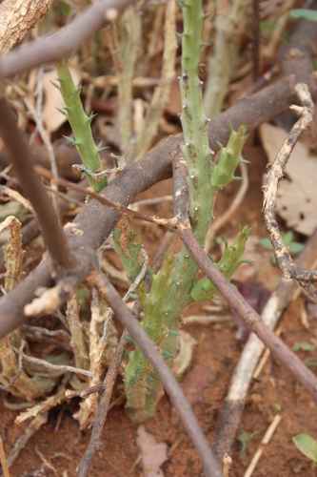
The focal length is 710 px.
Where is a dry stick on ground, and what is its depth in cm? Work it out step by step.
Location: (115, 368)
Edges: (79, 475), (168, 231)
Size in pixels = sqrt((168 - 79)^2 + (475 - 231)^2) = 260 px
Physical size: about 16.5 cm
Depth = focal length * physical size / size in pixels = 710 * 16.5 / 260 = 45.1 cm
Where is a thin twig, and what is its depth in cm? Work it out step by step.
Location: (114, 205)
Edges: (52, 179), (172, 227)
Size in pixels = sqrt((172 - 52)^2 + (227 - 179)^2) = 129 px
Physical size: about 7.6 cm
Depth = focal length * physical size / size in pixels = 710 * 7.6 / 129 = 41.8 cm
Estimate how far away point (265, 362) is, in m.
0.62
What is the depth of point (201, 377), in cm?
60.3
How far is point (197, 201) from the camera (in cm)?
46.3
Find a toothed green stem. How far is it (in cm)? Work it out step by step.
Location: (138, 363)
Edges: (136, 421), (167, 257)
Size in pixels = sqrt((167 - 136)^2 + (421 - 257)^2) = 167 px
Physical size: about 11.3 cm
Depth = focal length * physical size / size in pixels = 710 * 11.3 / 167 = 48.0 cm
